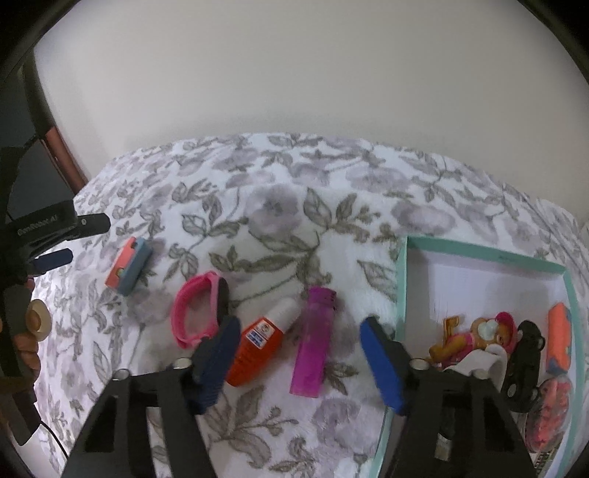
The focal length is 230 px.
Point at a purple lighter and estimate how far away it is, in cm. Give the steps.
Location: (320, 311)
Edge pixels: (300, 339), (329, 344)
Span in the image = √((329 − 300)² + (344 − 339)²) = 29 px
Real span ≈ 2.0 cm
Depth = focal length × real span ÷ span in the image = 230 × 2.0 ÷ 29 = 15.9 cm
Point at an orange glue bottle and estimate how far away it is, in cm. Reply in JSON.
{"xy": [260, 342], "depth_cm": 14.1}
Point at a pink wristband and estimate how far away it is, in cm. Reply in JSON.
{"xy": [211, 281], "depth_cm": 17.2}
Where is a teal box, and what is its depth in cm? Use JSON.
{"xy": [444, 278], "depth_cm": 16.4}
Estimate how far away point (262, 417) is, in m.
0.126
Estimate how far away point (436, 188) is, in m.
0.230
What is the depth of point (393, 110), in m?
0.263
